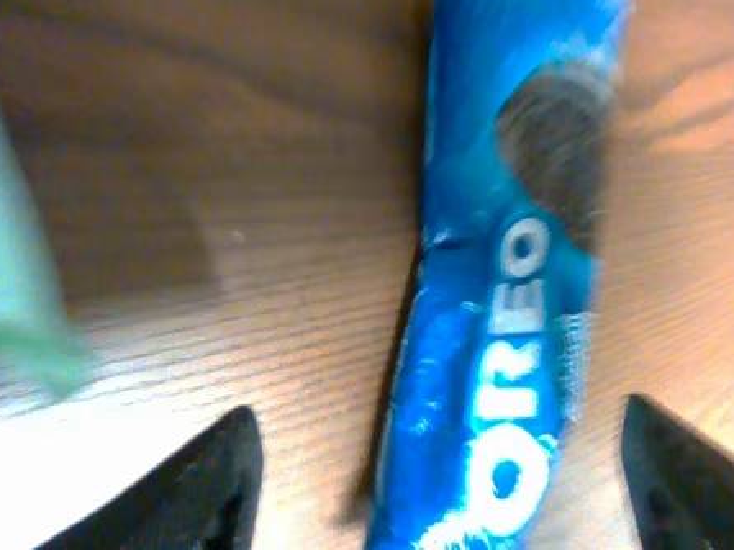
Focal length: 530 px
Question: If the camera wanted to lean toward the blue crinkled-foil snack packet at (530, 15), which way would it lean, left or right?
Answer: Right

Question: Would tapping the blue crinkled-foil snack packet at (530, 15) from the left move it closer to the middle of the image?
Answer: No

